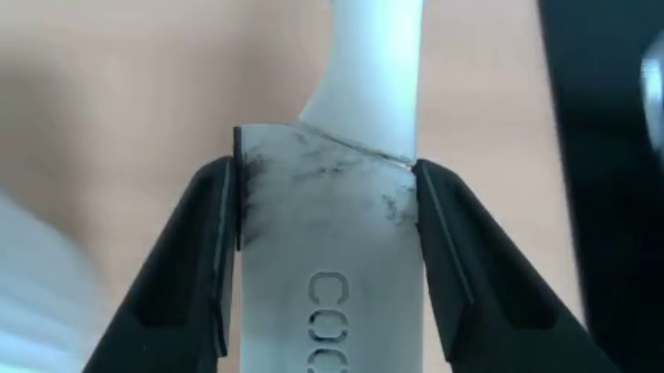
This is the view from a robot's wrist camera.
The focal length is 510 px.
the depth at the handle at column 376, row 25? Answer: Around 14.4 centimeters
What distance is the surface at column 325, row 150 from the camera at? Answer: Around 13.7 centimeters
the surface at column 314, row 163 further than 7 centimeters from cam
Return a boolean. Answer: True
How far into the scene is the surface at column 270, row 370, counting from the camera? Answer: Around 12.5 centimeters
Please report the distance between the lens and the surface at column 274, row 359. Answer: Around 12.6 centimeters
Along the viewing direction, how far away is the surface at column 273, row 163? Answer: Around 13.6 centimeters
